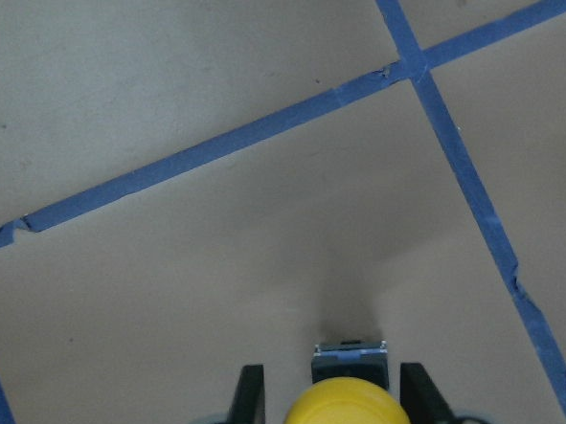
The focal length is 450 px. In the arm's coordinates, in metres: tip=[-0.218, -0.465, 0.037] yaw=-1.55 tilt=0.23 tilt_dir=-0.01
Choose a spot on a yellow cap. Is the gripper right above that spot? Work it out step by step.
Yellow cap: pixel (349, 423)
Going straight down, the gripper lands at: (331, 390)
Gap right in the image ~ 0.003 m
Gap up in the image ~ -0.001 m
Image right, in the arm's axes = (cos(yaw), sin(yaw)) = (cos(-1.55), sin(-1.55)) = (0.021, -1.000)
Image up, in the arm's axes = (-sin(yaw), cos(yaw)) = (1.000, 0.021)
Move = gap right * image right + gap up * image up = 0.003 * (0.021, -1.000) + (-0.001) * (1.000, 0.021) = (-0.001, -0.003) m
Target = tip + move = (-0.218, -0.465) + (-0.001, -0.003) = (-0.219, -0.468) m
Length of the move = sqrt((-0.001)**2 + (-0.003)**2) = 0.003 m
Lined up (within 0.02 m)? 0.003 < 0.02, so yes
